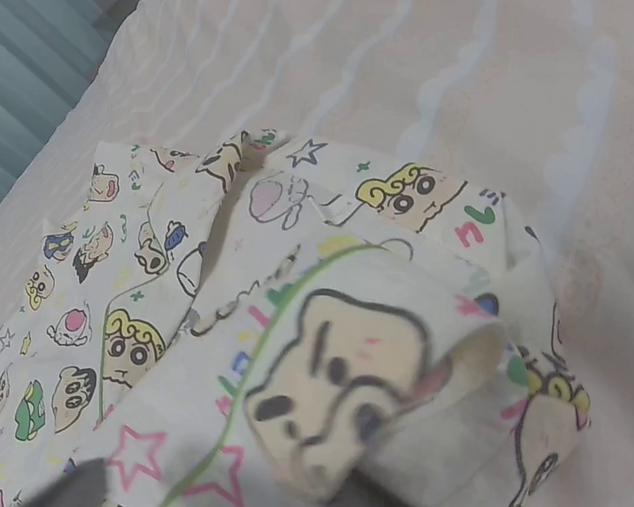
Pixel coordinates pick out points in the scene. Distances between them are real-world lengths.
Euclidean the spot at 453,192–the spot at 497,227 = 2.4 centimetres
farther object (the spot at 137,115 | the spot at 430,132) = The spot at 137,115
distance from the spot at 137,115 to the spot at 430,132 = 38.8 centimetres
